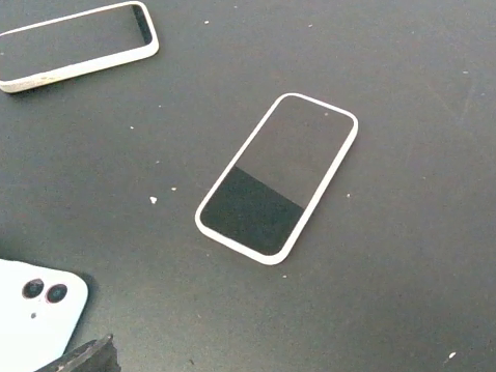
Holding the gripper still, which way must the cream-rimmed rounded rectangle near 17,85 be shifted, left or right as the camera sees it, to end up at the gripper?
right
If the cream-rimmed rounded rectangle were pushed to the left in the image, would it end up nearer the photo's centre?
no
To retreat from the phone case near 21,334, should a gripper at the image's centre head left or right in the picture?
right
